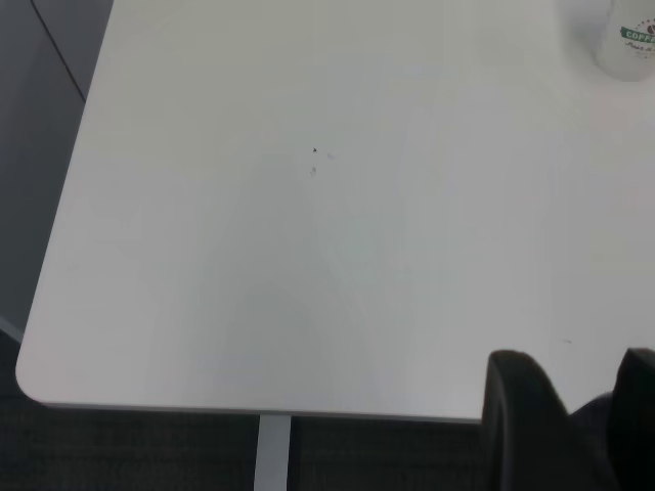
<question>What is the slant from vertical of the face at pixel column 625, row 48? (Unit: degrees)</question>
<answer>around 1°</answer>
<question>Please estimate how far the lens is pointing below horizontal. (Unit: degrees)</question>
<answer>around 63°</answer>
